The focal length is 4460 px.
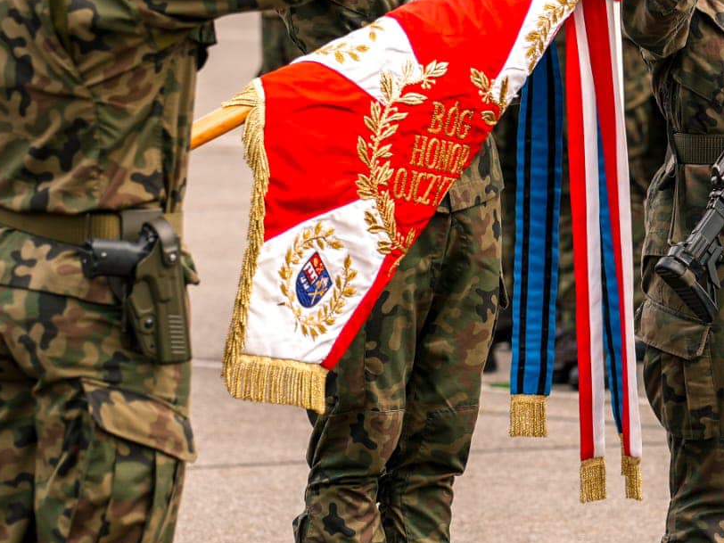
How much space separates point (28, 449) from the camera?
822 cm

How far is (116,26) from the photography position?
788cm

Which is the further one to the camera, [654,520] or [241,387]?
[654,520]

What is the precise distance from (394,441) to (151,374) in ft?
7.62

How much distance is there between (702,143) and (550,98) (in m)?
0.40

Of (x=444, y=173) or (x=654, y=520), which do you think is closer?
(x=444, y=173)

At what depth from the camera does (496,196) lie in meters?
10.7

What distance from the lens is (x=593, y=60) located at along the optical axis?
1049 centimetres

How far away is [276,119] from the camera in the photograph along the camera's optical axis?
9233 mm

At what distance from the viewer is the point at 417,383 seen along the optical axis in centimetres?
1059

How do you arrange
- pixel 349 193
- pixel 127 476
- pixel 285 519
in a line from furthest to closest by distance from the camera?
pixel 285 519 > pixel 349 193 > pixel 127 476

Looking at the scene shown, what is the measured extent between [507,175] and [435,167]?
937 cm

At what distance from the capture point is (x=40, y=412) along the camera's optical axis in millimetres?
8098

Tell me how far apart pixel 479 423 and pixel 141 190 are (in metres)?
8.71

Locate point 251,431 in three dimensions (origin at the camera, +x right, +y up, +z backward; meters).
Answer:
(-0.40, -0.58, -16.27)

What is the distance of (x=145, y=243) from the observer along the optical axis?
8039 millimetres

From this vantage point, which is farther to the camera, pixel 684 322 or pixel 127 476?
pixel 684 322

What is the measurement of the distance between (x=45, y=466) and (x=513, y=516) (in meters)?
6.19

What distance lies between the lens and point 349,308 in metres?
9.43

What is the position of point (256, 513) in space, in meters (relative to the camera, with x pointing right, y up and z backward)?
(-0.33, -0.76, -14.17)

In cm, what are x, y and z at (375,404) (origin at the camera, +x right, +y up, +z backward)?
(3, -31, -1033)

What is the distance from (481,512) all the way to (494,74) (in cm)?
473

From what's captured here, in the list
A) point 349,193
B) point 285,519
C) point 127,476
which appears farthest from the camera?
point 285,519
